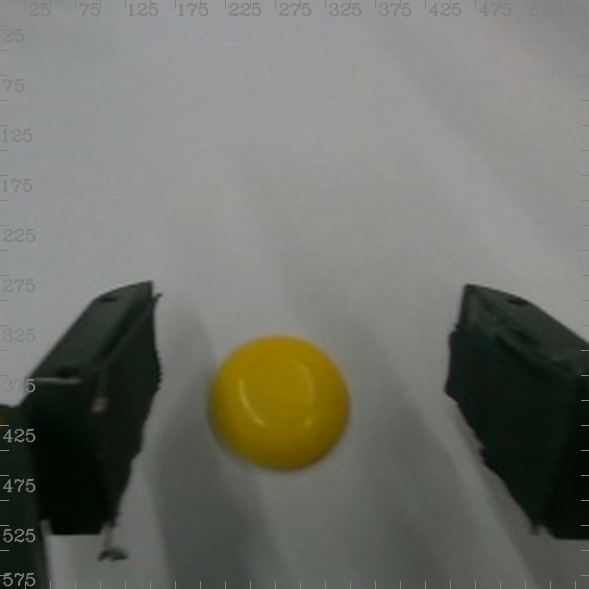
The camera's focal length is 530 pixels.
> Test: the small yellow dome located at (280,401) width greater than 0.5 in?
yes
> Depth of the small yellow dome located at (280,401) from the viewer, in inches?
4.3
